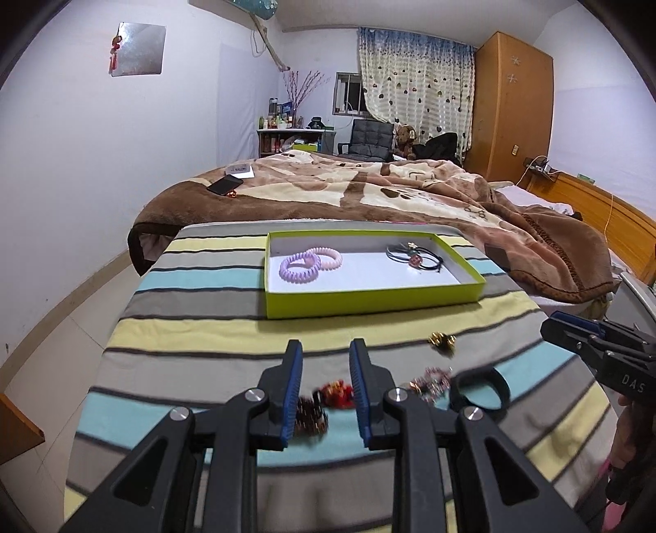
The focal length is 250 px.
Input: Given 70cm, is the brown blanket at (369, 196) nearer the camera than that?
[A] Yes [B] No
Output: B
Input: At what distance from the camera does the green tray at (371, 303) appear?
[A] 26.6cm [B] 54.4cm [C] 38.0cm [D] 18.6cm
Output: A
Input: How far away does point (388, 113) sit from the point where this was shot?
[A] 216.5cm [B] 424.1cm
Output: A
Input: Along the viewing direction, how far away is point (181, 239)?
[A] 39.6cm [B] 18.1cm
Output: A
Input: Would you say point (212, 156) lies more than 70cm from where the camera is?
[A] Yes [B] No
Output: A
